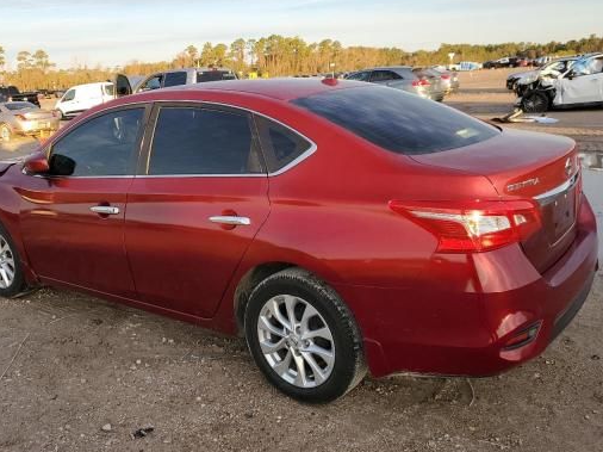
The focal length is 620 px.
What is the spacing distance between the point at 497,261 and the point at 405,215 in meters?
0.43

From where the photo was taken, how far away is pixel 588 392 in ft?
10.8

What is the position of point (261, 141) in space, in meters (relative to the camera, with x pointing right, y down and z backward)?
(-0.21, -0.45, -3.31)

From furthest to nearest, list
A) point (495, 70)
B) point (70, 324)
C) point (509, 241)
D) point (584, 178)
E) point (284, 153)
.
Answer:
point (495, 70), point (584, 178), point (70, 324), point (284, 153), point (509, 241)

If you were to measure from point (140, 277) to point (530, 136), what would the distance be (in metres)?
2.45

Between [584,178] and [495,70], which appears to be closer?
[584,178]

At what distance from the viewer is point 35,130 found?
67.7 feet

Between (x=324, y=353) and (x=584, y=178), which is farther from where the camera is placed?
(x=584, y=178)

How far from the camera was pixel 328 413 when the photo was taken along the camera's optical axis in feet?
10.6

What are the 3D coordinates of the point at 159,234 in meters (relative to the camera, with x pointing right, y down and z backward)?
(-0.84, 0.05, -3.62)

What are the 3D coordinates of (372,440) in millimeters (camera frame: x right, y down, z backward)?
(340, 1031, -2984)

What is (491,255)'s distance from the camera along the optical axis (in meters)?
2.65

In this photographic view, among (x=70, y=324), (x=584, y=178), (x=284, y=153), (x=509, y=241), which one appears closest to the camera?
(x=509, y=241)

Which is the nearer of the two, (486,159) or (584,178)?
(486,159)

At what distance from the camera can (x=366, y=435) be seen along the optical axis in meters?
3.02

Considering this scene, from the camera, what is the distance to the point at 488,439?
2.95m

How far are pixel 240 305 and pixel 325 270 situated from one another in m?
0.73

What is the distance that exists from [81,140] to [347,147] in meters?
2.18

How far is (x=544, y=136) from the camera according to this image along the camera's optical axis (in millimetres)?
3580

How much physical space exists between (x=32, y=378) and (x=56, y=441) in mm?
799

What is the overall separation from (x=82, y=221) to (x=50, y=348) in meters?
0.90

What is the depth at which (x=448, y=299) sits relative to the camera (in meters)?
2.70

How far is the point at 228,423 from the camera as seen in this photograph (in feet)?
10.4
